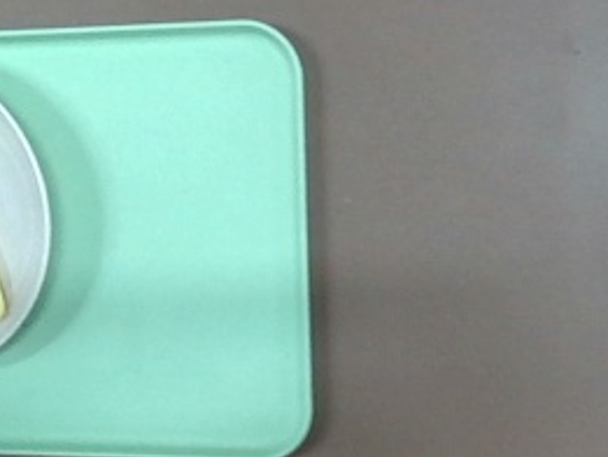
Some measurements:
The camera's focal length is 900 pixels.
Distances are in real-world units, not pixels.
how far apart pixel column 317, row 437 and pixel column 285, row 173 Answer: about 16.5 centimetres
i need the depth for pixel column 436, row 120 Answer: about 53.7 centimetres
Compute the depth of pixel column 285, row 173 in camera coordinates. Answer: about 55.8 centimetres
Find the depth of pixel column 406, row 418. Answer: about 55.0 centimetres
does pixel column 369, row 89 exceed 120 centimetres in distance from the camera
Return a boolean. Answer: false
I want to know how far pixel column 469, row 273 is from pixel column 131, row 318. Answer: about 21.6 centimetres
